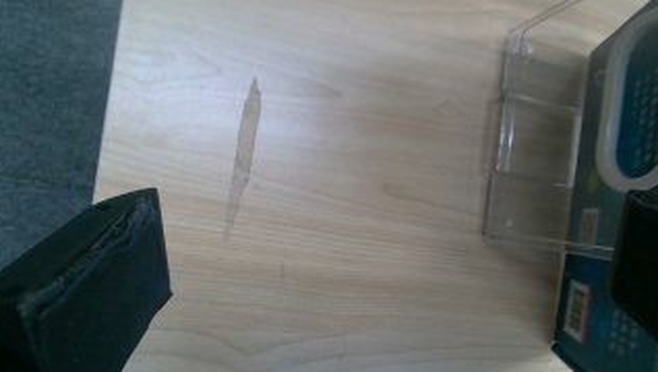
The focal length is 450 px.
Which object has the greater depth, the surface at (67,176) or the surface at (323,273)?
the surface at (67,176)
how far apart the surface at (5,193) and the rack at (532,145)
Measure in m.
about 0.871 m
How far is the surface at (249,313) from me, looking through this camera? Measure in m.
about 0.261 m
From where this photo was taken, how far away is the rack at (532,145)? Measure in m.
about 0.309 m
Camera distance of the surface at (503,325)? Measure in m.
about 0.304 m
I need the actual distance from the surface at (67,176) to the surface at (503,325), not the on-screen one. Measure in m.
about 0.804 m
